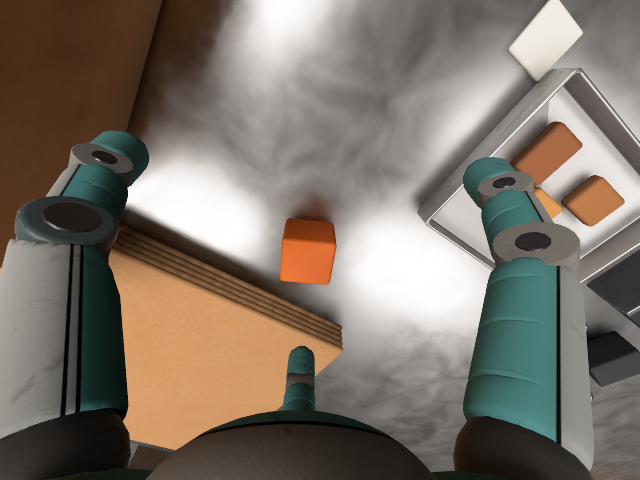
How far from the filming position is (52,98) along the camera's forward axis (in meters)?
0.141

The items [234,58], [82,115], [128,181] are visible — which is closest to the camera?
[128,181]

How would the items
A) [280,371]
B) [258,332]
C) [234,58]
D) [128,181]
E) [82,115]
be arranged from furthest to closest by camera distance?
[280,371] > [258,332] > [234,58] > [82,115] > [128,181]

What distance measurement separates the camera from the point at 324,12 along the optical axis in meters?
0.187

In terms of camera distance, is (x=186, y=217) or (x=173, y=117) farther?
(x=186, y=217)

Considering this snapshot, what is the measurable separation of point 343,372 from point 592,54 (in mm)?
444

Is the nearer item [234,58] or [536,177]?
[234,58]

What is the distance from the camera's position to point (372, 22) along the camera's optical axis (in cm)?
19.0

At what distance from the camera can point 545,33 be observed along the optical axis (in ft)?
0.629

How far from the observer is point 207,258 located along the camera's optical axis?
0.971 feet

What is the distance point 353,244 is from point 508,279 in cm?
21.4

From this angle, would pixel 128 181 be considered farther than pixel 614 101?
No

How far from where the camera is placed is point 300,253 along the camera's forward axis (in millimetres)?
240

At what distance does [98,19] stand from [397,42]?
187mm

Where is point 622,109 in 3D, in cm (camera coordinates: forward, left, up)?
(22.3, -25.6, 11.0)

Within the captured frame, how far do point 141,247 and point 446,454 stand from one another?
0.722 metres

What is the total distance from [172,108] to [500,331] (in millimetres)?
261

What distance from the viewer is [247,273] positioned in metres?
0.308

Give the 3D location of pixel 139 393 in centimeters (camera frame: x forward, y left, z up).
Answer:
(36.4, 24.9, -21.2)

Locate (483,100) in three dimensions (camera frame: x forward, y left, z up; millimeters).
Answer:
(217, -135, 115)

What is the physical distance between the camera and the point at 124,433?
5.4cm

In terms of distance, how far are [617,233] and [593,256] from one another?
1.24 inches

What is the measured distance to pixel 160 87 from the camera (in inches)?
8.24
